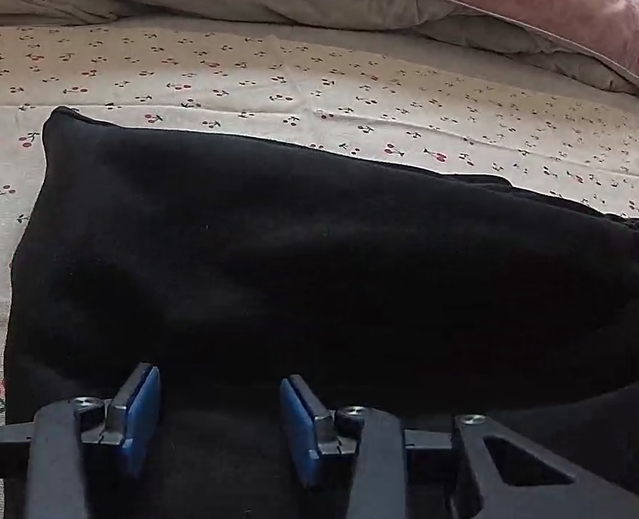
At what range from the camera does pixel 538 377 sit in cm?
18.4

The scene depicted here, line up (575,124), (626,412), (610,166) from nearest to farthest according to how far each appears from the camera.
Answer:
1. (626,412)
2. (610,166)
3. (575,124)

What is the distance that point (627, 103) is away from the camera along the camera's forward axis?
709 mm

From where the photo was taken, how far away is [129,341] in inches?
5.78

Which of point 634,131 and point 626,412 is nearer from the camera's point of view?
point 626,412

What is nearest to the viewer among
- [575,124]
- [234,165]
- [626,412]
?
[626,412]

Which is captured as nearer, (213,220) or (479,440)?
(479,440)

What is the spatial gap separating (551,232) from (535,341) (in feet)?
0.139

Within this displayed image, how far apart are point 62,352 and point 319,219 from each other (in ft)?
0.311

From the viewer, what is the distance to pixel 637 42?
739mm

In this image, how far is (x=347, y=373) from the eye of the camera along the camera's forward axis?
6.60 inches

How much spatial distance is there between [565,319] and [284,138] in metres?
0.221

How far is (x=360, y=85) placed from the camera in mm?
451

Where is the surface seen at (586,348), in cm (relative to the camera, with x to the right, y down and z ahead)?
(10.7, 3.4, 19.1)

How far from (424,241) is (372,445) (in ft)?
0.342

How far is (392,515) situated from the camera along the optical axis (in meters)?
0.069

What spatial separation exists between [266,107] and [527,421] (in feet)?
0.965

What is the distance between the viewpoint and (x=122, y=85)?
0.363 meters

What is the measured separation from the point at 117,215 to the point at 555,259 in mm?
161

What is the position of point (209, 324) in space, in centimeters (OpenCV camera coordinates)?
(-3.2, 1.9, 15.5)

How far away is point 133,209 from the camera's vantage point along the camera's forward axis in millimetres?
175

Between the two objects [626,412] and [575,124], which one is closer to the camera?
[626,412]

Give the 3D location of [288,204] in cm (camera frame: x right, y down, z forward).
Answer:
(-1.1, -1.9, 18.7)
